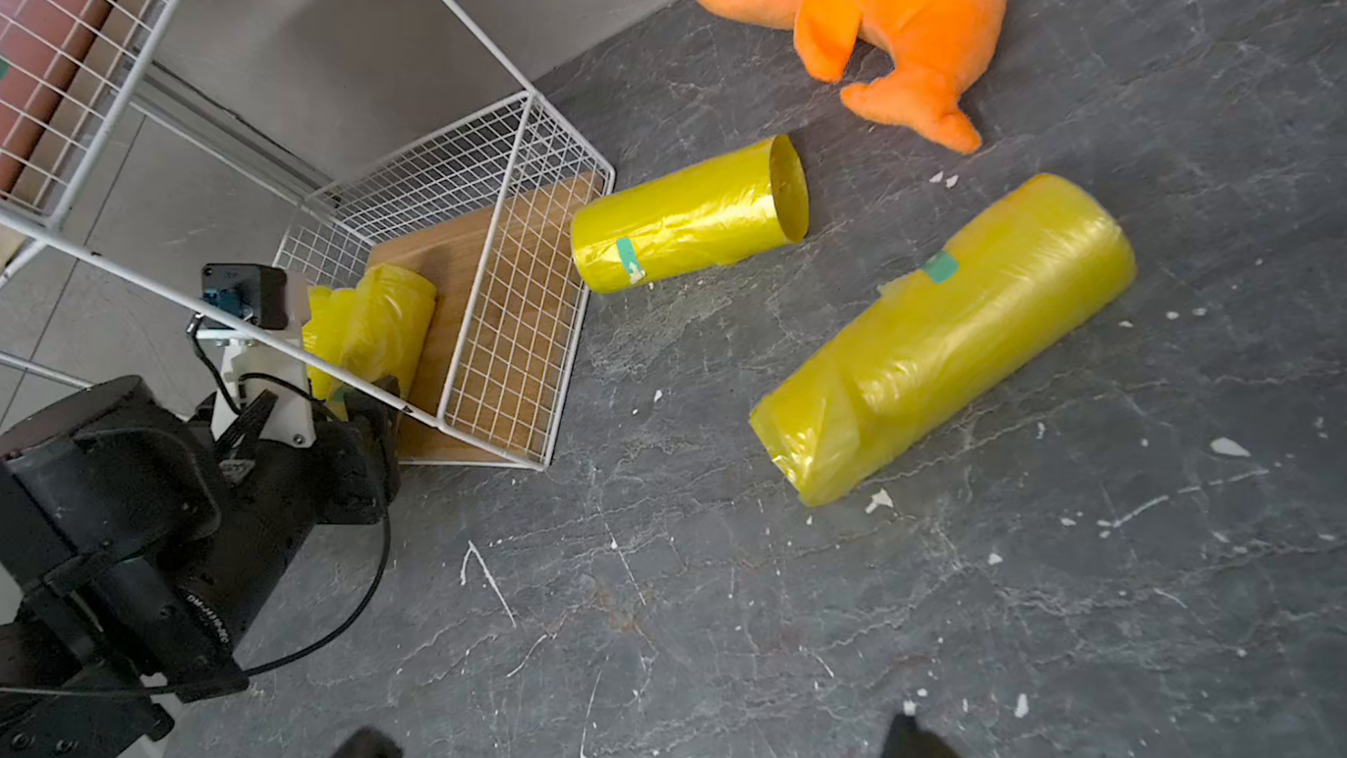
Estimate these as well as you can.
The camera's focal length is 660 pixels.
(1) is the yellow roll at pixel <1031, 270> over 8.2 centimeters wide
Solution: No
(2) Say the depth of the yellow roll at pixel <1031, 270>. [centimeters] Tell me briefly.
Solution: Somewhere near 22 centimeters.
